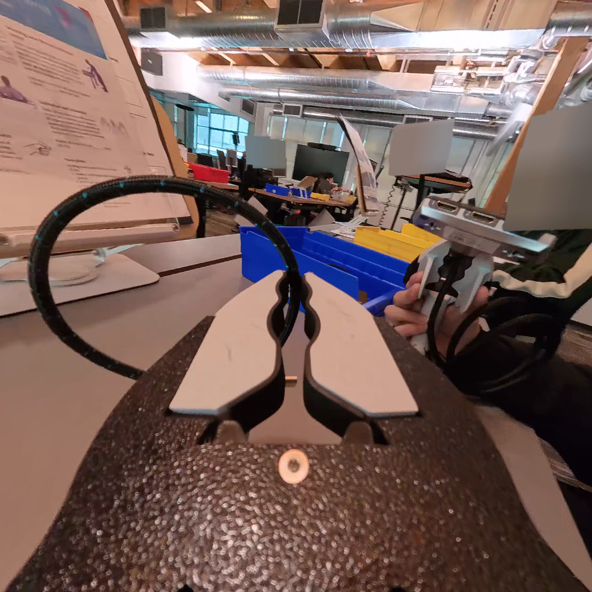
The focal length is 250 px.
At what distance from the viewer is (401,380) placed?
0.070 m

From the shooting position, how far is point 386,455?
51mm

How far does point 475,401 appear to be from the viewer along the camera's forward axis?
1.013ft

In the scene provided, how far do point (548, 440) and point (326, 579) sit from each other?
16.00 inches

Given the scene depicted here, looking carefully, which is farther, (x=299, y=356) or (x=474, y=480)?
(x=299, y=356)

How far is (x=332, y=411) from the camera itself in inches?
2.73

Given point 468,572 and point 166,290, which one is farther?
point 166,290

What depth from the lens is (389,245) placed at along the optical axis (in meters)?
0.829

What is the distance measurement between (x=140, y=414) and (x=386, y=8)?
4.274 meters

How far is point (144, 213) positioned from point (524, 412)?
549 mm

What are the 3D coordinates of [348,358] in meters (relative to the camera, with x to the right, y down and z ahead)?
(0.016, 0.019, 0.077)

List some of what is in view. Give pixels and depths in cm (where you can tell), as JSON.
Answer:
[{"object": "blue bin", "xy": [320, 256]}, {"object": "grey table", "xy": [112, 336], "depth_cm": 29.5}, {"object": "looping black cable", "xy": [41, 252]}]

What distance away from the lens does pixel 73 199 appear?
9.3 cm

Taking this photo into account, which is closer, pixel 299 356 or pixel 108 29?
pixel 299 356

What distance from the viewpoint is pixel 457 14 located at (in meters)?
2.516

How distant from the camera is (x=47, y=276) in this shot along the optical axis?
0.346 ft

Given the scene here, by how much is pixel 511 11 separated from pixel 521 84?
1.670m

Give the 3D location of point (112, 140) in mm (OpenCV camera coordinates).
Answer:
(-250, -211, 338)
